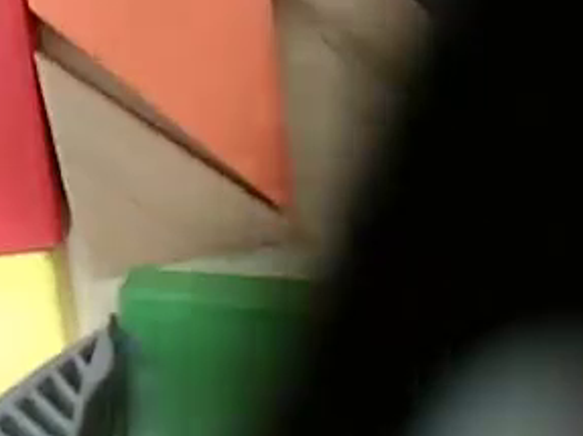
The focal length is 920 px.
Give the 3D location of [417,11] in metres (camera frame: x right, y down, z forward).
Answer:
(0.018, -0.029, 0.132)

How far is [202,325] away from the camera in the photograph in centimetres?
11.8

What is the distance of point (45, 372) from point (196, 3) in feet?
0.180

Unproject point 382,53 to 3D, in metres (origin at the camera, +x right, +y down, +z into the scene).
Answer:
(0.013, -0.024, 0.133)

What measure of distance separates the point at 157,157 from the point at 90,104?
12 millimetres

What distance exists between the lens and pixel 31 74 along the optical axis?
0.428 ft

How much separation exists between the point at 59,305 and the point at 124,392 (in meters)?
0.027

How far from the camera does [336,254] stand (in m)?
0.145

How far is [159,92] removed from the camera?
0.431 ft

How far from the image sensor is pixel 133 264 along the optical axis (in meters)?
0.142

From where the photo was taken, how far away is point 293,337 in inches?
4.74

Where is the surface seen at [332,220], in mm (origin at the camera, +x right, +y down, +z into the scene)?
(6, 0, 144)

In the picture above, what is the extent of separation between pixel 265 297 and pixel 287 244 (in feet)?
0.081

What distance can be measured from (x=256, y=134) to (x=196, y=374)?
0.036 metres

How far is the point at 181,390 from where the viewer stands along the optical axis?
0.121 meters

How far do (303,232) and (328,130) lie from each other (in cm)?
1.6

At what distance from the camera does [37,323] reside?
0.140 metres

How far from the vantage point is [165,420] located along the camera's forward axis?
0.122 meters
